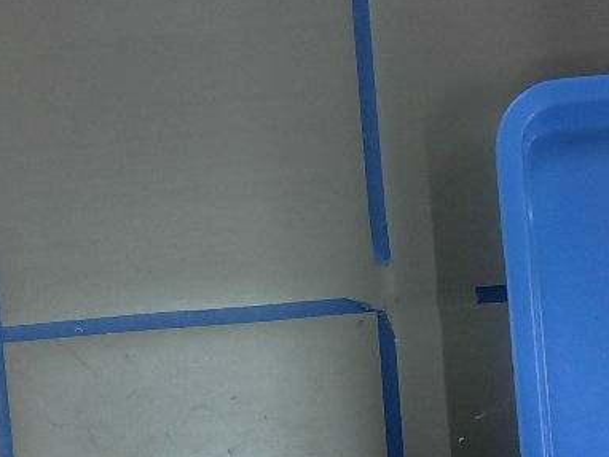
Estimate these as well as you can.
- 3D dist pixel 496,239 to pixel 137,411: 244 mm.
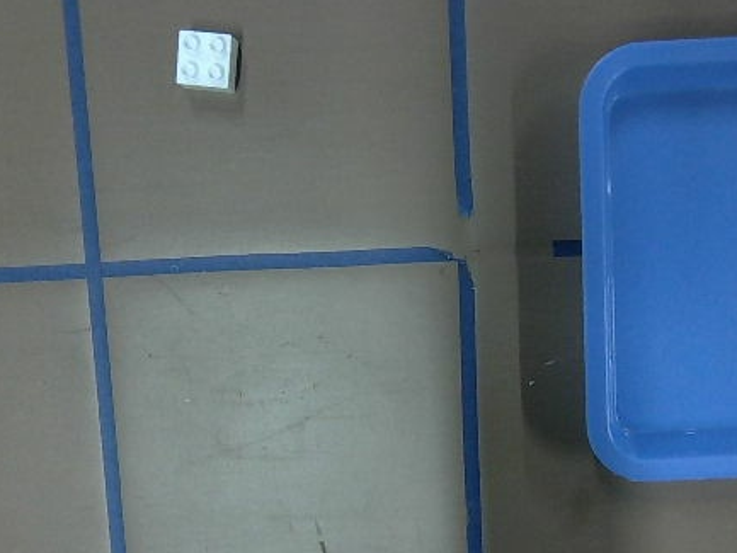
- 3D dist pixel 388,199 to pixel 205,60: 140 mm.
